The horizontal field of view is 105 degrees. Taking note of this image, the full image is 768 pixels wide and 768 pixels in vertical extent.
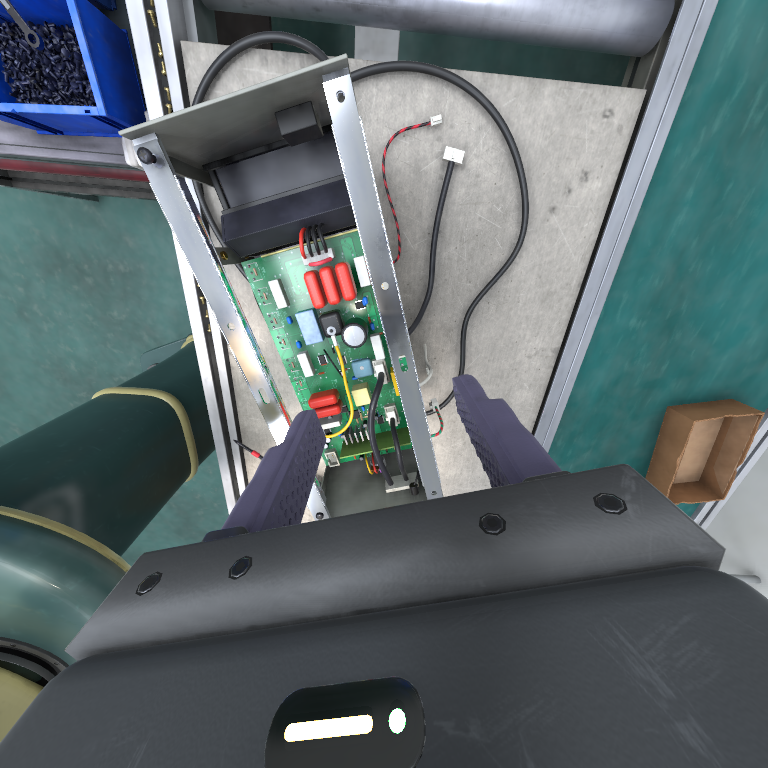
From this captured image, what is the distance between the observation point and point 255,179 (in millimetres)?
230

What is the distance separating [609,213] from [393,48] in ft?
1.257

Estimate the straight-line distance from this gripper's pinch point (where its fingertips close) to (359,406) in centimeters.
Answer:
16.3

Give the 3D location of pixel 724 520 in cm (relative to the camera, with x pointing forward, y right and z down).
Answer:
(73.4, 85.2, 34.1)

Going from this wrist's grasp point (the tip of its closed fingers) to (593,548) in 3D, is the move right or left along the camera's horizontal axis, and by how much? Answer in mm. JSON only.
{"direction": "right", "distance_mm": 32}

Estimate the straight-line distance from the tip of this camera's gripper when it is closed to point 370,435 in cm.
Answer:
12.5

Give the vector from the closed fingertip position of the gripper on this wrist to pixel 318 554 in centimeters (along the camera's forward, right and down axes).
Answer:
(-9.5, -1.4, 2.0)

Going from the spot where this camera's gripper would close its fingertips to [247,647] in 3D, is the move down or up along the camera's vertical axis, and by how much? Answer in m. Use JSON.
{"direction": "down", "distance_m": 0.027}

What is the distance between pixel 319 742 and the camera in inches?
1.32

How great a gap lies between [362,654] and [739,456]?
2.589 feet

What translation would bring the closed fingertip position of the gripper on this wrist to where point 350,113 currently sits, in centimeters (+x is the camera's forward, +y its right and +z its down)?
(1.0, -2.0, -16.3)

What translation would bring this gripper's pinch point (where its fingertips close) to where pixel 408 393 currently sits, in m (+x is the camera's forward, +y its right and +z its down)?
(0.082, 0.018, -0.006)

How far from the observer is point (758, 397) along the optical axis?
1.696ft

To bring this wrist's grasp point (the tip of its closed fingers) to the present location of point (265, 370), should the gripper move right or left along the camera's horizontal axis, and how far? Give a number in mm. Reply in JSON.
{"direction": "left", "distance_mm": 93}

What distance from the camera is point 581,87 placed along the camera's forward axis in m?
0.339

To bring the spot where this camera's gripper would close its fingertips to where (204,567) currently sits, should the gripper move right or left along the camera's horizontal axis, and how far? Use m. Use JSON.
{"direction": "left", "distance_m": 0.039}

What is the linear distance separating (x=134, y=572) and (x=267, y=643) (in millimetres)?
42

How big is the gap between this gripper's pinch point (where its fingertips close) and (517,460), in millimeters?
79

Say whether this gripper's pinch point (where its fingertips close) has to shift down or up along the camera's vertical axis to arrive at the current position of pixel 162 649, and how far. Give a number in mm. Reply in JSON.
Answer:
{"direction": "down", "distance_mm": 31}

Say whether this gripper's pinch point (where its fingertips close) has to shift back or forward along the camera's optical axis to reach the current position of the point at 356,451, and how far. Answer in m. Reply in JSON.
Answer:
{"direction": "forward", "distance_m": 0.153}
